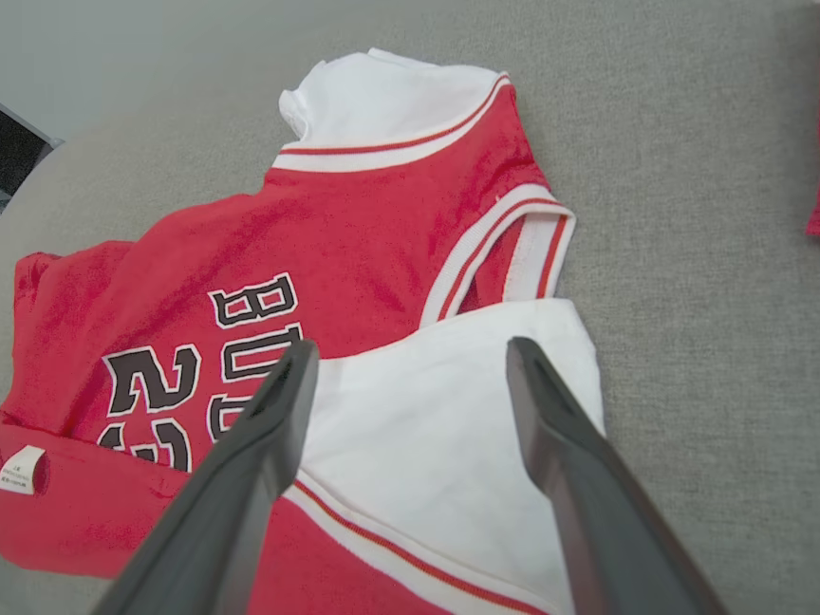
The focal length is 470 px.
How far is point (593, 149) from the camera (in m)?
0.214
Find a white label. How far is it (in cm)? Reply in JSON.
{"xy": [20, 470], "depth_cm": 28.7}
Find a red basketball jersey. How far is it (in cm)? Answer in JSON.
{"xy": [368, 226], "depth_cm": 24.0}
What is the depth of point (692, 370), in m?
0.163
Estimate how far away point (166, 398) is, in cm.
26.8
